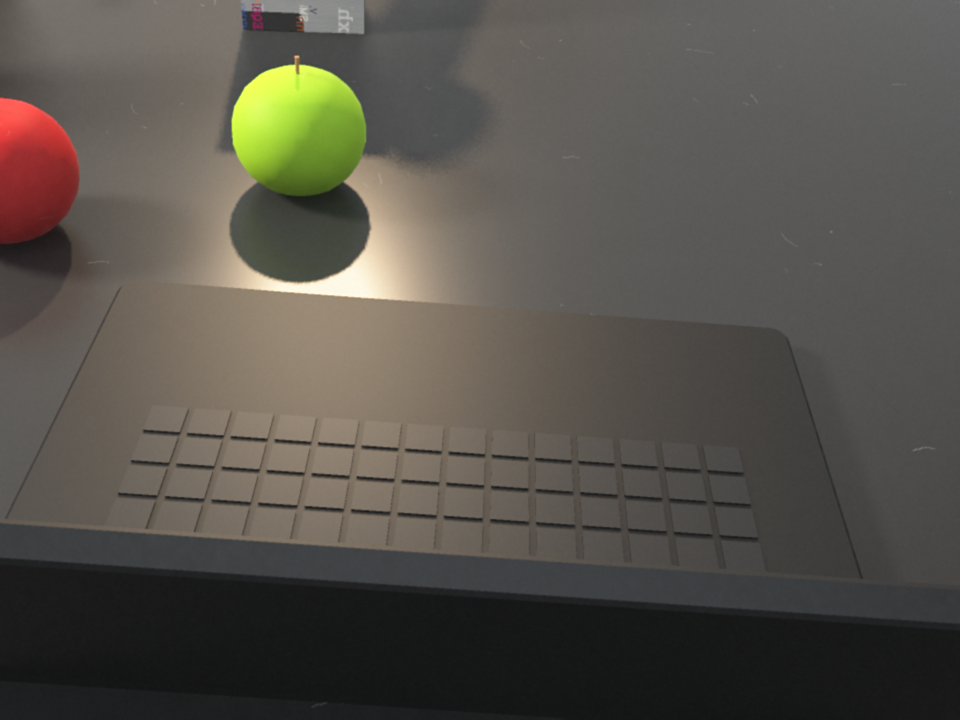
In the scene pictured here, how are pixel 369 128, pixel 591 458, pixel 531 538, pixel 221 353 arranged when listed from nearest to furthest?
pixel 531 538
pixel 591 458
pixel 221 353
pixel 369 128

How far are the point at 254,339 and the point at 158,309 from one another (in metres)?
0.054

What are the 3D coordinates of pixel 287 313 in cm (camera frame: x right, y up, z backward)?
(-9.6, 2.3, -55.0)

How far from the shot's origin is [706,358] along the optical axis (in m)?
0.546

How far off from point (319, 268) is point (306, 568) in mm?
424

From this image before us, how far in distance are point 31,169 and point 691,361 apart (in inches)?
13.72

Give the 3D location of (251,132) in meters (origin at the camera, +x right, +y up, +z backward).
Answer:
(-0.129, 0.128, -0.617)

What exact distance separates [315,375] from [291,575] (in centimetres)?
32.7

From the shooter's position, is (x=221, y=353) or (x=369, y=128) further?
(x=369, y=128)

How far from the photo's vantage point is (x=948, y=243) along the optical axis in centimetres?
67.2

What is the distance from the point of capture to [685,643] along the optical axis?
0.227 m

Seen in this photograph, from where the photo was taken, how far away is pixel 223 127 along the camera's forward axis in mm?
721

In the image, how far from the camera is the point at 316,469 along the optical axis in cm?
46.5

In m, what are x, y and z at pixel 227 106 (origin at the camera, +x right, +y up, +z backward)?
(-0.171, 0.172, -0.745)

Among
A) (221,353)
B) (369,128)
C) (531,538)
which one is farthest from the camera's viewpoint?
(369,128)

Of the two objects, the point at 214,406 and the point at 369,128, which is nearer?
the point at 214,406

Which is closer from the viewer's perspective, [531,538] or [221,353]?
[531,538]

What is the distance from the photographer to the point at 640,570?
19.5 cm

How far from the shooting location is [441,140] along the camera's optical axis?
72.9 centimetres

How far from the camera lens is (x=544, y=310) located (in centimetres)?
58.8

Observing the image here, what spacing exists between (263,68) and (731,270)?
378mm

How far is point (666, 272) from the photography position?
0.625m

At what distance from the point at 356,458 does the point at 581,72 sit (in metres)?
0.459
